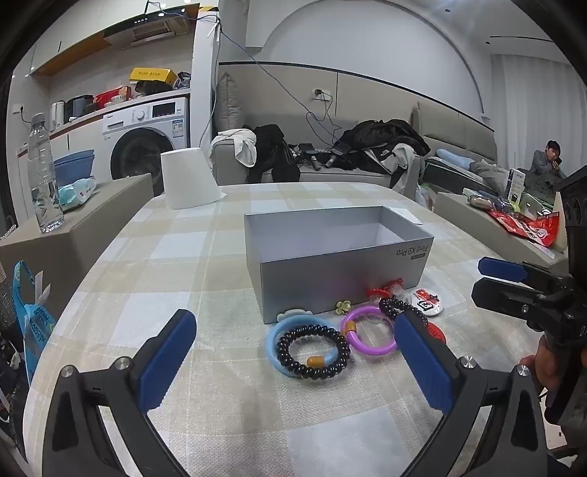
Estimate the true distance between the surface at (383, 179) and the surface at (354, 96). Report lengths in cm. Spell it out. Ninety-eight centimetres.
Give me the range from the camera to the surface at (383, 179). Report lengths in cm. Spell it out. One hundred forty-one centimetres.
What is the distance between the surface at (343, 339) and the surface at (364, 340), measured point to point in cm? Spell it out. Three centimetres.
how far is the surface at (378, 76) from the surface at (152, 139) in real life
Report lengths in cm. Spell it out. Two hundred one centimetres.
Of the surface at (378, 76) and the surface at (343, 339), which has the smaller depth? The surface at (343, 339).
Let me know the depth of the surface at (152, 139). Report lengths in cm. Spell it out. One hundred nine centimetres.
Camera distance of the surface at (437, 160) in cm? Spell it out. One hundred eighty-five centimetres.
